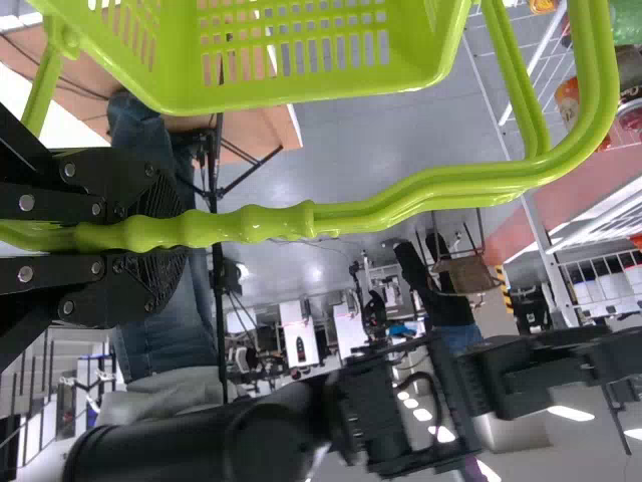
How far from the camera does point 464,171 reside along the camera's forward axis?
0.15 meters

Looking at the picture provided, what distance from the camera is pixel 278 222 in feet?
0.48

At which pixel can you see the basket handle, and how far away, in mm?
(401,201), 147 mm

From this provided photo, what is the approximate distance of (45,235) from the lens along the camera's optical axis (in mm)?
134

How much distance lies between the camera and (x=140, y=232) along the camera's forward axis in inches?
5.49

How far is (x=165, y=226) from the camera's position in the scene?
0.478ft

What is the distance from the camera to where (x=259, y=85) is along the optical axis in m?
0.35

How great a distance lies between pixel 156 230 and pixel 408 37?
27.4cm

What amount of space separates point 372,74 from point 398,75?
2.4 centimetres

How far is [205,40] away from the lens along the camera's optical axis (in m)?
0.35

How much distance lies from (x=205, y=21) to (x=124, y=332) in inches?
37.24

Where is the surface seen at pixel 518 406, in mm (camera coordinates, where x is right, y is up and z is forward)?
(151, -129, 298)

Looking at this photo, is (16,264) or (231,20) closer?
(16,264)

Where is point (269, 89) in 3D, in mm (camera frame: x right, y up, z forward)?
(-45, 130, 346)

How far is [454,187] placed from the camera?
0.484 feet

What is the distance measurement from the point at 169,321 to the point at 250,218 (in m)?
1.08
